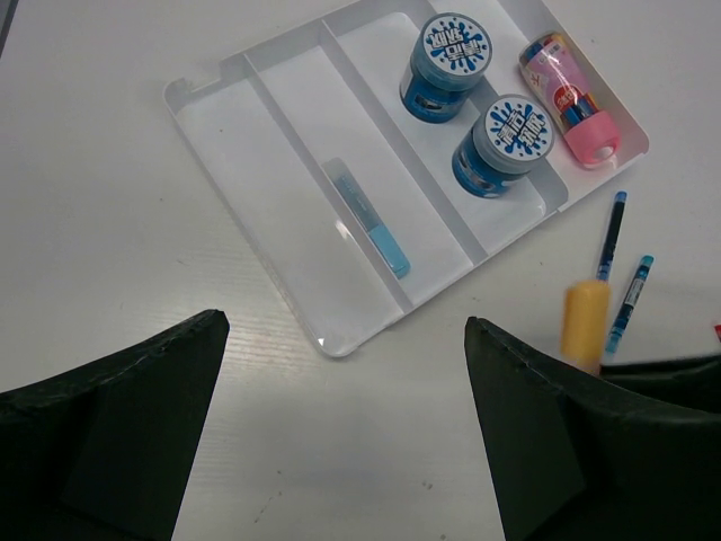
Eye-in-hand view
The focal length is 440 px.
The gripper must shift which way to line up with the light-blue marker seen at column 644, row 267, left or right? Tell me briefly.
right
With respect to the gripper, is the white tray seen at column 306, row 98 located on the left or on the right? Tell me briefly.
Left, that's it.
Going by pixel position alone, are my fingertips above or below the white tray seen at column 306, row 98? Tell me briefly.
In the photo, the fingertips are below the white tray seen at column 306, row 98.
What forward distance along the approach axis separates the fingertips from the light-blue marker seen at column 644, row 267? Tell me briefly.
The light-blue marker seen at column 644, row 267: 19.8cm.
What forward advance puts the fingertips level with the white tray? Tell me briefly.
I'd say 30.5cm.
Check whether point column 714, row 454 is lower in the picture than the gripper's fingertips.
Yes.
